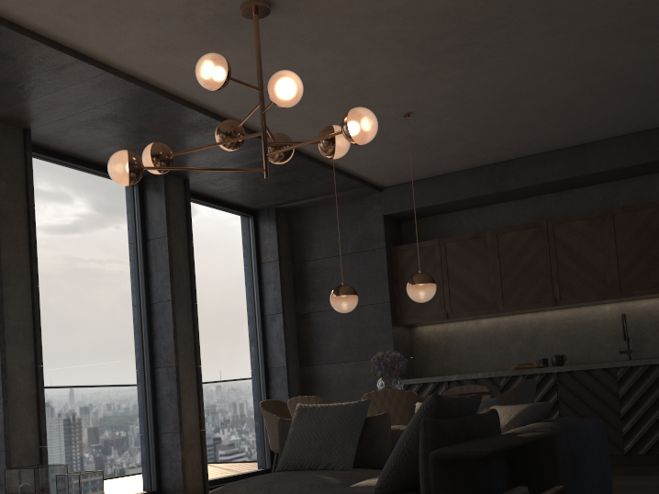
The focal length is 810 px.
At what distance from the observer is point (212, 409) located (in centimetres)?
808

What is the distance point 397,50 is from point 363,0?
76 cm

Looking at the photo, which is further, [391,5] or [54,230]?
[54,230]

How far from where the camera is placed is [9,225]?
5.94 meters

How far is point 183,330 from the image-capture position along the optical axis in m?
7.48

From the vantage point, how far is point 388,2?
4.93 meters

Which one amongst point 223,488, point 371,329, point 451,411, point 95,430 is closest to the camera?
point 451,411

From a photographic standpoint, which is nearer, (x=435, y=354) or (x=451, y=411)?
(x=451, y=411)

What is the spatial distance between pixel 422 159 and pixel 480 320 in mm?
1915

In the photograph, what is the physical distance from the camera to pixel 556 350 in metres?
8.33

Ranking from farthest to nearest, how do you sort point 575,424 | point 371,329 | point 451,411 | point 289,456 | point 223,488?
point 371,329 > point 289,456 > point 223,488 > point 575,424 > point 451,411

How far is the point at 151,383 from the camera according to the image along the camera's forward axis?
7.30m

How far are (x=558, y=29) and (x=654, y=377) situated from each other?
346 cm

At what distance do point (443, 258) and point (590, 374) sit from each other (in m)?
1.97

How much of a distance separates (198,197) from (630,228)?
4.24 m

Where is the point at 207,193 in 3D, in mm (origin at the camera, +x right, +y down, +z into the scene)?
(-1255, -545, 8452)

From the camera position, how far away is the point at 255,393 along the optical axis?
8.81m

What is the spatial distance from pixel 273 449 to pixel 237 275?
103 inches

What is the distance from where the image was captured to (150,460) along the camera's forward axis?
7.17 m

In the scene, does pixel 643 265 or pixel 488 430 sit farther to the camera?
pixel 643 265

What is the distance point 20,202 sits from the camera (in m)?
6.07

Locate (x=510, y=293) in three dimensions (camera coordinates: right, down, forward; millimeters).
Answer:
(1838, 476, 8294)

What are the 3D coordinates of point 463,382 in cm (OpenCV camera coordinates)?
(137, 137, 817)
